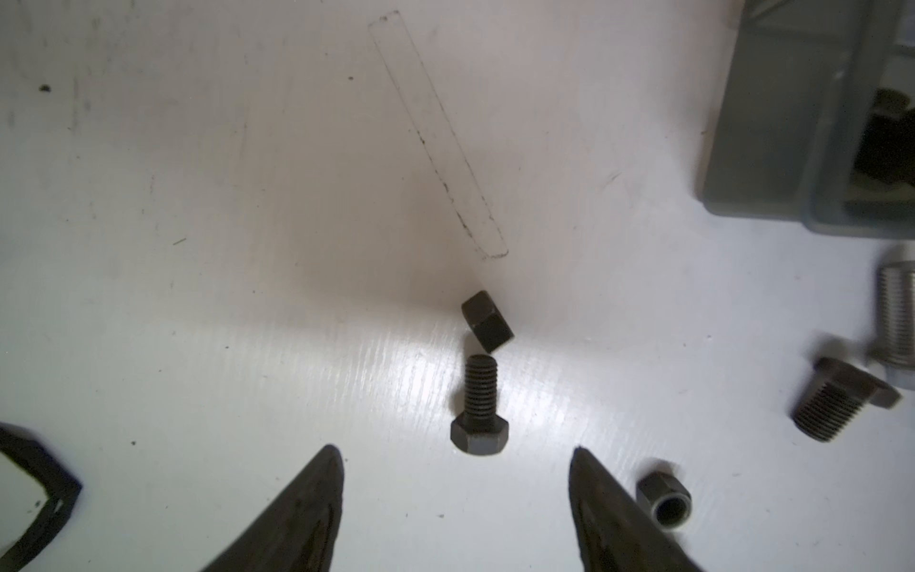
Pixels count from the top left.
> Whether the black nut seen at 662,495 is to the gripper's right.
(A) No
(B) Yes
B
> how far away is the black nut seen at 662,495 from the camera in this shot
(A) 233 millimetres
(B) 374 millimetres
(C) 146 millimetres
C
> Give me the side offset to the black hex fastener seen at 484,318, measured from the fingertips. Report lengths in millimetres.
right by 10 millimetres
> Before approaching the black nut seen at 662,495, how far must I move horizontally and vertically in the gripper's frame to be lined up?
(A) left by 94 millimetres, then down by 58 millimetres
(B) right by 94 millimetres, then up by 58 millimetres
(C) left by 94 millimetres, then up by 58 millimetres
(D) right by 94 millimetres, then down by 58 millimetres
D
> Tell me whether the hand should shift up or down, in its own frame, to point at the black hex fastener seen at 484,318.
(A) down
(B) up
B
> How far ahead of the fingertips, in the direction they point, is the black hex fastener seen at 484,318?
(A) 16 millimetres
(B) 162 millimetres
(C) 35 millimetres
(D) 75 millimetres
C
